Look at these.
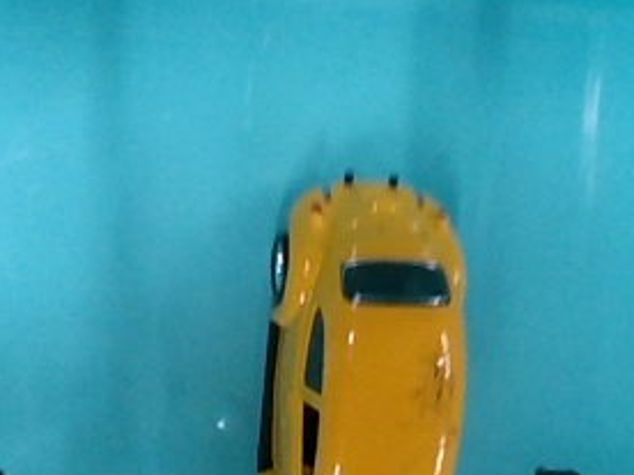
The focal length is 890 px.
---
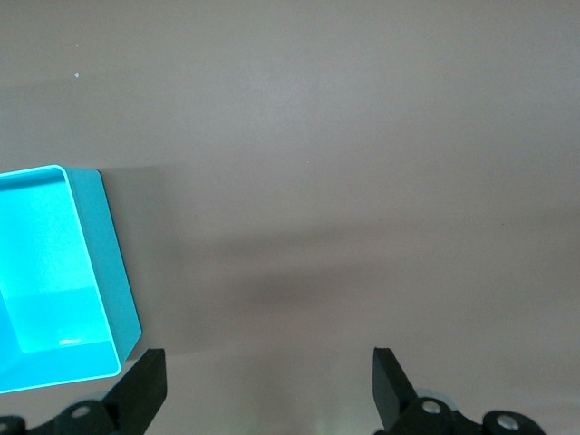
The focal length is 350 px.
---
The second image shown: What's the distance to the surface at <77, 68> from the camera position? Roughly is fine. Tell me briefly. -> Looks like 533 mm.
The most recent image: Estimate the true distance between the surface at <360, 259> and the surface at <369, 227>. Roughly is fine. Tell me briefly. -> About 57 mm.
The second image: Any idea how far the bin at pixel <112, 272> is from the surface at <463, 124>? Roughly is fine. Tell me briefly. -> Looks like 601 mm.
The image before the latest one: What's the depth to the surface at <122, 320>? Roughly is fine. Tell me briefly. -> Looks like 221 mm.
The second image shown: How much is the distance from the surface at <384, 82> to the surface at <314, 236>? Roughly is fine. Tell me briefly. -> My estimate is 267 mm.
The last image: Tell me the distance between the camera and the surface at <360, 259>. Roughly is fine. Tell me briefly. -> 597 mm.
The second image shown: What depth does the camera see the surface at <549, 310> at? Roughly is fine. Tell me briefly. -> I'd say 617 mm.
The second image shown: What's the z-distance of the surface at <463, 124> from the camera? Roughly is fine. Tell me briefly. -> Close to 552 mm.
